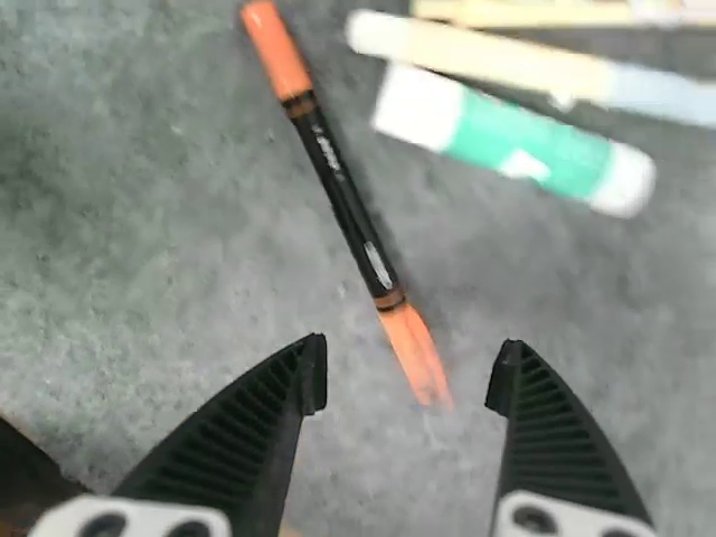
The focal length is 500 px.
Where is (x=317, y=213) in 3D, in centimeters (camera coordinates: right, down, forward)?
(-1.8, -1.9, 17.2)

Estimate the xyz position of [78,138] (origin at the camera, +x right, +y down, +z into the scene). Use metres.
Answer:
(-0.093, -0.042, 0.163)

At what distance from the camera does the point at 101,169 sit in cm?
16.6

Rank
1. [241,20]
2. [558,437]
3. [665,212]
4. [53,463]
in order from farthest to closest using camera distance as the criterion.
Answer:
[53,463], [665,212], [241,20], [558,437]

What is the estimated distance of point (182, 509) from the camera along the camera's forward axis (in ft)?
0.233

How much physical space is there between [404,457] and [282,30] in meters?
0.163

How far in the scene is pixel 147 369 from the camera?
0.625ft

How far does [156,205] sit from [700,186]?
0.605 ft

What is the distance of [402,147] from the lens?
16.5 centimetres

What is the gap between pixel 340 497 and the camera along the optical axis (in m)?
0.213

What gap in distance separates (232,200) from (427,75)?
0.075 m

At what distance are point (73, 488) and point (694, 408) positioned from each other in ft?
0.835

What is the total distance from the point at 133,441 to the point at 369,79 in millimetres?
164

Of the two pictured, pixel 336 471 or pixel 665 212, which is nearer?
pixel 665 212

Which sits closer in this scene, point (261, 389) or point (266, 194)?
point (261, 389)

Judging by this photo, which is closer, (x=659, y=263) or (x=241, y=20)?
(x=241, y=20)

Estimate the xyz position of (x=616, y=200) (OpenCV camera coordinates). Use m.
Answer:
(0.077, -0.021, 0.157)

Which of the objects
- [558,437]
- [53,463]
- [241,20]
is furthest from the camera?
[53,463]

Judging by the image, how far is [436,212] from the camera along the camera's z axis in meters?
0.173

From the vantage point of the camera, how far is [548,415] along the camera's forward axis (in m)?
0.100

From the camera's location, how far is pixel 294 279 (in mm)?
179

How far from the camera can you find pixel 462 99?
14.4cm

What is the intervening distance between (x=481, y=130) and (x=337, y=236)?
0.196 feet
